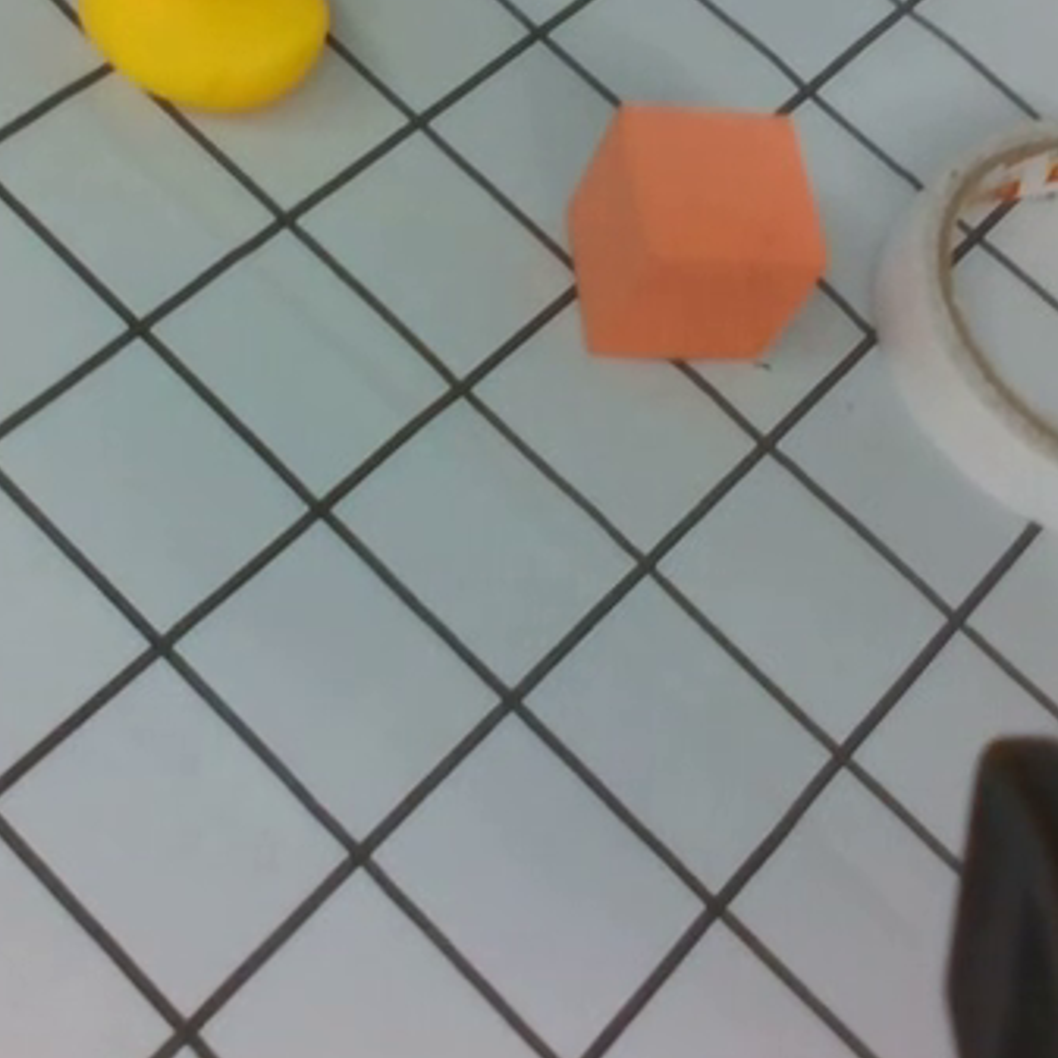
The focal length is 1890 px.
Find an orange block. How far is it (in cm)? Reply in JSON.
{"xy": [701, 249], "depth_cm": 35.3}
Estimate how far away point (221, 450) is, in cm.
35.0
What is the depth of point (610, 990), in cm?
31.7
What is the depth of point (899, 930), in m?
0.34
